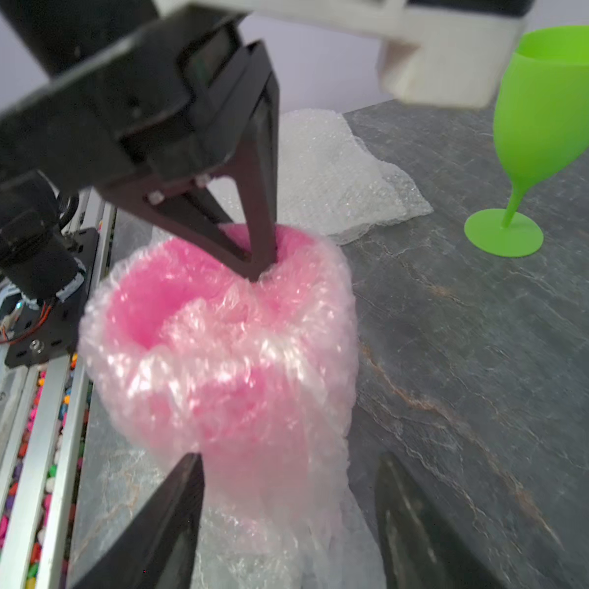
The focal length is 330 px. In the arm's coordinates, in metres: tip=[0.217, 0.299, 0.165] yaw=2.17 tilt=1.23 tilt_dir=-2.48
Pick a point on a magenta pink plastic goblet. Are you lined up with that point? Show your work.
Magenta pink plastic goblet: at (139, 305)
Where the gripper would land if lowered straight down: (323, 557)
Gap right in the picture ~ -0.057 m
Gap up in the picture ~ 0.055 m
Picture right, in the arm's axes = (cos(yaw), sin(yaw)) = (cos(2.17), sin(2.17)) = (-0.564, 0.826)
Picture up, in the arm's axes = (-sin(yaw), cos(yaw)) = (-0.826, -0.564)
Move = gap right * picture right + gap up * picture up = -0.057 * (-0.564, 0.826) + 0.055 * (-0.826, -0.564) = (-0.013, -0.078) m
Target = tip + move = (0.217, 0.299) + (-0.013, -0.078) = (0.204, 0.221) m
Length of the move = sqrt((-0.013)**2 + (-0.078)**2) = 0.079 m
Lined up (within 0.02 m)? 0.079 >= 0.02, so no
